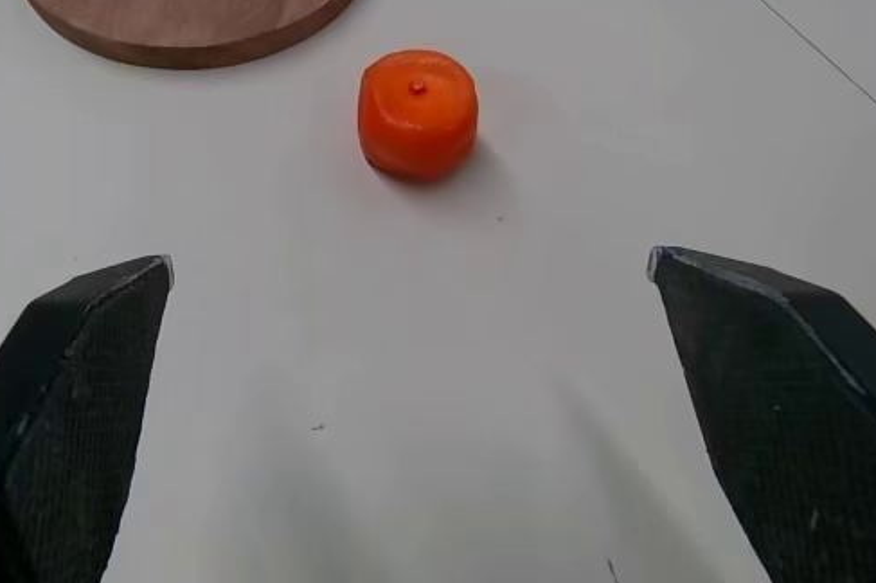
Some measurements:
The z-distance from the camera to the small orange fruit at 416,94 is 8.4 in.
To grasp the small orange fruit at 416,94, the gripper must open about 1.4 in.
